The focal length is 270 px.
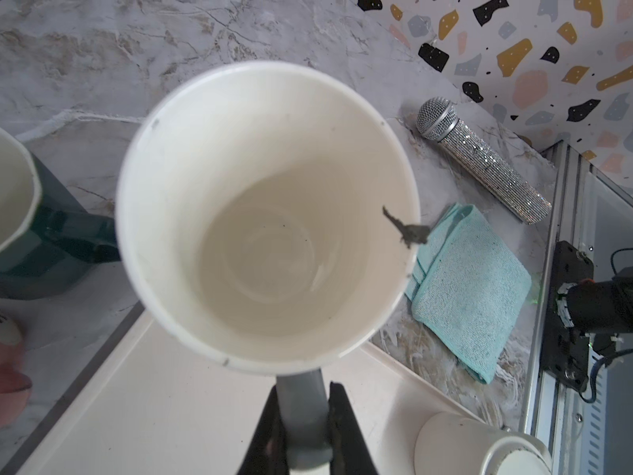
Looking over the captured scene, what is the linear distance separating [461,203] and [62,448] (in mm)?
491

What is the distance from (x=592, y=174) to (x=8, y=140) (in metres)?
0.794

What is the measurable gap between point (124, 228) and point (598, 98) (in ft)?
2.266

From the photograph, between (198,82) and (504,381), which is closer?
(198,82)

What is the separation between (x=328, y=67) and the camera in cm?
39.1

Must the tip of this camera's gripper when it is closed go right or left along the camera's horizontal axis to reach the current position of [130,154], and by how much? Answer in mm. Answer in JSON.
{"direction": "left", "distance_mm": 45}

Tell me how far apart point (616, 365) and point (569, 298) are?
0.141 metres

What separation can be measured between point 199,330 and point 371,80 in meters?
0.435

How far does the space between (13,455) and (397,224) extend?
0.997ft

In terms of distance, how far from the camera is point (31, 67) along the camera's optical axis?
0.872 ft

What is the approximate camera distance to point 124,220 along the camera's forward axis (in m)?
0.064

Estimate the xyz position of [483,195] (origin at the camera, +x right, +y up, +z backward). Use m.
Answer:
(0.255, 0.058, -0.415)

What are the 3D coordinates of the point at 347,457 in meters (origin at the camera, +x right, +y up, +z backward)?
(0.007, -0.047, -0.059)

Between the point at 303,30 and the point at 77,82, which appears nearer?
the point at 77,82

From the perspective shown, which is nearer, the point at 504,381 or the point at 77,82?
the point at 77,82

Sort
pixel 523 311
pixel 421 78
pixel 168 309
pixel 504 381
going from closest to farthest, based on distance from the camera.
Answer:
pixel 168 309 < pixel 504 381 < pixel 523 311 < pixel 421 78

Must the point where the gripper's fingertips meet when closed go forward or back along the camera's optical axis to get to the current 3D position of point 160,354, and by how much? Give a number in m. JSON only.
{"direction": "forward", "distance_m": 0.132}

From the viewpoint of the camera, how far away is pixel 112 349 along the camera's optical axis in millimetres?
217

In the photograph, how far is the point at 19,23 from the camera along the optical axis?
0.275 meters

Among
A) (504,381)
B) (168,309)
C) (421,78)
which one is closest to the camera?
(168,309)

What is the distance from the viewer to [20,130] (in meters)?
0.246

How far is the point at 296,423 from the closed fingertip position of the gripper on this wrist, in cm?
2.3

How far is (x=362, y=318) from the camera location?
77mm

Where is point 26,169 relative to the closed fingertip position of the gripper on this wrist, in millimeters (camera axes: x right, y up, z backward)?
(-155, 90, -52)

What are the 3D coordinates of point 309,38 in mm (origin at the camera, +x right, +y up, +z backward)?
(-10, 268, -397)

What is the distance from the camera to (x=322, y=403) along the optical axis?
77mm

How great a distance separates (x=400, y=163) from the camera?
81mm
